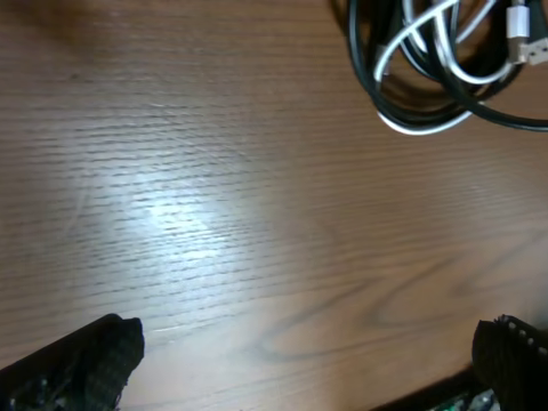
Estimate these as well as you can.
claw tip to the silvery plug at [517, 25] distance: 7 inches.
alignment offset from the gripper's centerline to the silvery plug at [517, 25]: Right 4 inches / up 3 inches.
